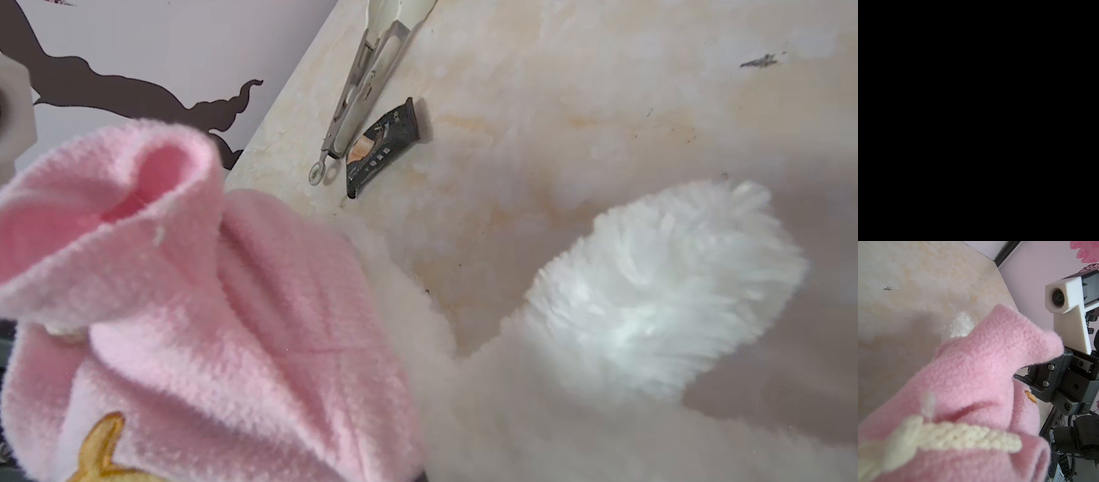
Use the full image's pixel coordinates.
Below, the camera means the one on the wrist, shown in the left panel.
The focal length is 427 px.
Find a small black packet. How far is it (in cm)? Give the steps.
Pixel: (384, 146)
Endpoints: (346, 177), (416, 113)
Size in pixels = √((416 - 346)² + (177 - 113)²) = 95 px
True size ≈ 7.7 cm
Distance from the camera = focal length × true size / size in pixels = 427 × 7.7 / 95 = 34.6 cm
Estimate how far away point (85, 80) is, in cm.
54.3
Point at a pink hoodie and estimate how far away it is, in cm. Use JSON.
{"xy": [212, 344], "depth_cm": 8.2}
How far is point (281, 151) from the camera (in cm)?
52.4
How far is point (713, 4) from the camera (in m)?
0.23
